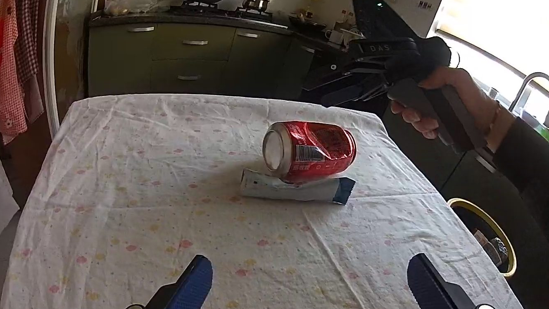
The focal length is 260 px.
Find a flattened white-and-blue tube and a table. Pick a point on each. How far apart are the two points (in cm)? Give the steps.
Flattened white-and-blue tube: at (296, 191), depth ≈ 27.6 cm
Table: at (102, 207), depth ≈ 18.6 cm
Offset in the image plane ≈ 18.6 cm
Depth offset = 27.6 − 18.6 = 9.0 cm
Distance = √(offset in the image plane² + depth offset²) = √(18.6² + 9.0²) = 20.7 cm
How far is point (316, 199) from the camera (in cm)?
29.0
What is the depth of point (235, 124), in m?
0.38
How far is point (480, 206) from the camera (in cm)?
76.1
